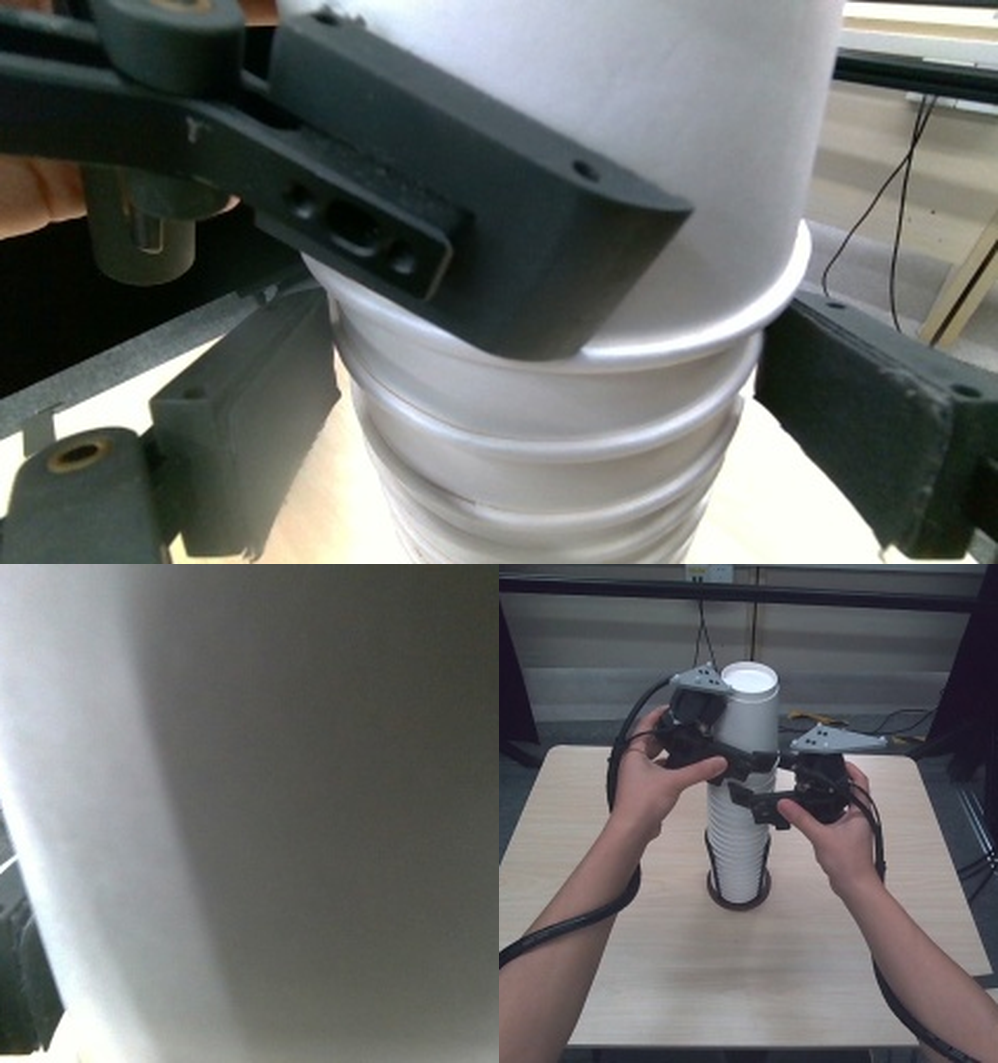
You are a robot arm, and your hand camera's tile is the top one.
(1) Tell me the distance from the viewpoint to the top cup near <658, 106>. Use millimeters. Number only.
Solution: 50
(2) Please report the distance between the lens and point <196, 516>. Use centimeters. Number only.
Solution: 6.6
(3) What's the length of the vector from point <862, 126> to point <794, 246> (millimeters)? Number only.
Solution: 1382
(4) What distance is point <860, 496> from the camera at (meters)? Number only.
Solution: 0.075
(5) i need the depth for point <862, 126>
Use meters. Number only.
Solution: 1.153
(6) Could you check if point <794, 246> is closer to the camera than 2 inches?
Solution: No
